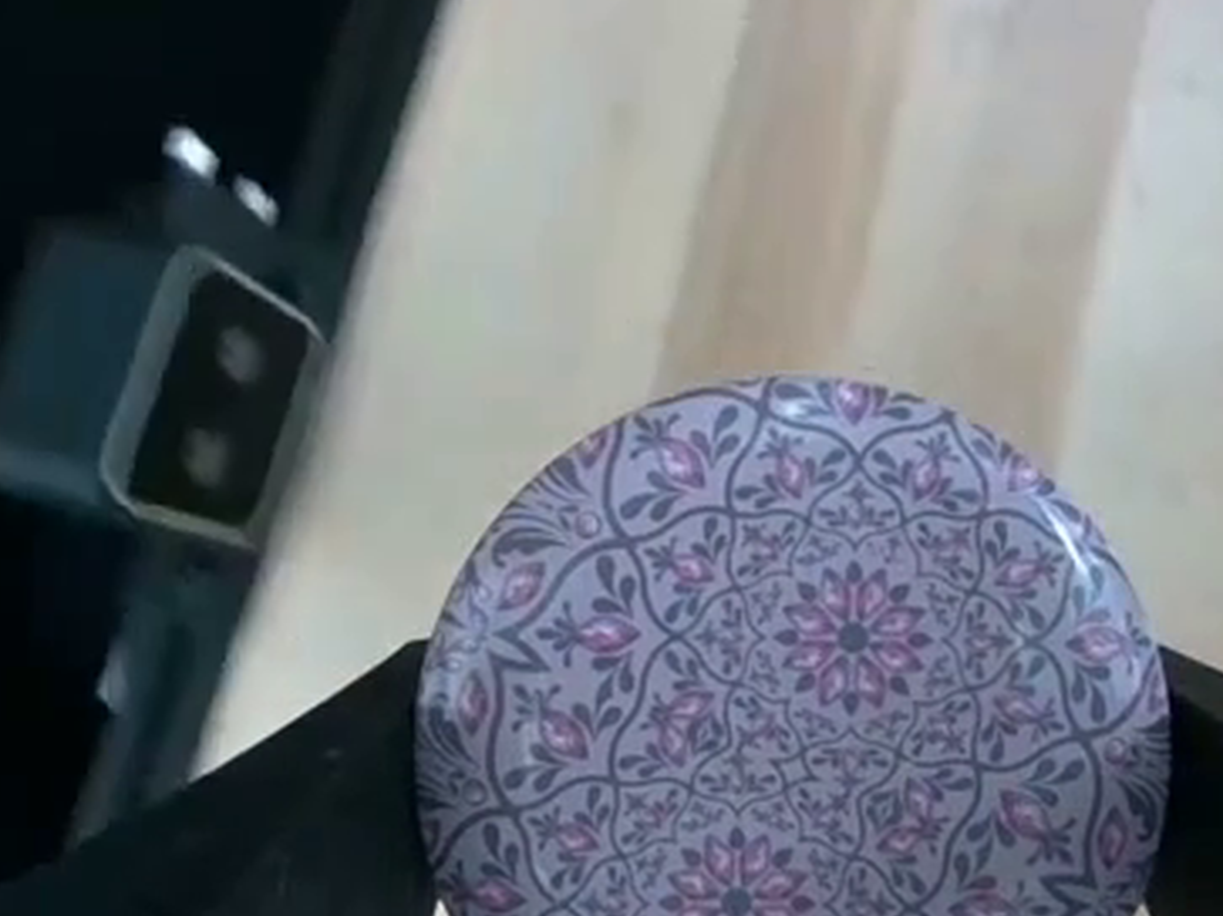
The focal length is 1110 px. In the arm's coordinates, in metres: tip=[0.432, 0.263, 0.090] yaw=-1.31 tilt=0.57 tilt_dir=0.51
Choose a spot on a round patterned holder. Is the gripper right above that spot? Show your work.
Round patterned holder: pixel (796, 739)
Where the gripper would land: (801, 702)
Offset right in the image ≈ 0.000 m
Offset up in the image ≈ -0.003 m
Image right, in the arm's axes = (cos(yaw), sin(yaw)) = (cos(-1.31), sin(-1.31)) = (0.258, -0.966)
Image up, in the arm's axes = (-sin(yaw), cos(yaw)) = (0.966, 0.258)
Move = offset right × image right + offset up × image up = 0.000 × (0.258, -0.966) + (-0.003) × (0.966, 0.258) = (-0.003, -0.001) m
New position = tip + move = (0.432, 0.263) + (-0.003, -0.001) = (0.429, 0.262) m
Distance to move = √((-0.003)² + (-0.001)²) = 0.003 m
Lined up (within 0.02 m)? 0.003 < 0.02, so yes
